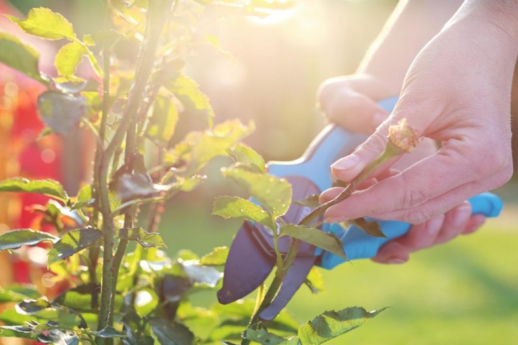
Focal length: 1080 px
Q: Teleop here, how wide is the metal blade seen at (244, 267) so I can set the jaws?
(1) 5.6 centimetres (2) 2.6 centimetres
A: (2) 2.6 centimetres
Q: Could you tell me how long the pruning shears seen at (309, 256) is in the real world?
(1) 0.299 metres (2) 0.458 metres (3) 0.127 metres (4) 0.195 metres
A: (4) 0.195 metres
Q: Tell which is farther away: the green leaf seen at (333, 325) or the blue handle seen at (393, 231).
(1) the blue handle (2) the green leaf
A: (1) the blue handle
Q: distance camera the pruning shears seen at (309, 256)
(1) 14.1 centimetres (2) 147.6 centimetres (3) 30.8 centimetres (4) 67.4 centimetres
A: (4) 67.4 centimetres
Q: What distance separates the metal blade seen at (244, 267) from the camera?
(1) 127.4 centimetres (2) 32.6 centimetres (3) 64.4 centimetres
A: (3) 64.4 centimetres
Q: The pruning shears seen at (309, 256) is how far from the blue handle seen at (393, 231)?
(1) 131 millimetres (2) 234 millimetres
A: (1) 131 millimetres
